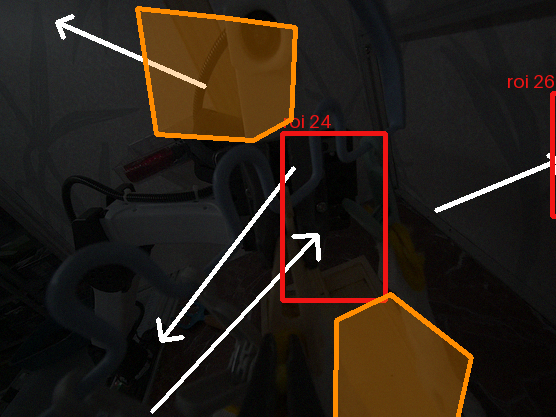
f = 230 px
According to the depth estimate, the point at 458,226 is 51cm from the camera.
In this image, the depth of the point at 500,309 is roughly 36cm.
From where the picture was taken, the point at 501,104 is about 32cm away.
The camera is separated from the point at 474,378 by 31cm.
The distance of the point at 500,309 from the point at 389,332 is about 17cm.
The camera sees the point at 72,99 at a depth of 58cm.
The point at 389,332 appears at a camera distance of 39cm.
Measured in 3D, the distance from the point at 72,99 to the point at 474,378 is 94cm.
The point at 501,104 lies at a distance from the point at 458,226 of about 27cm.
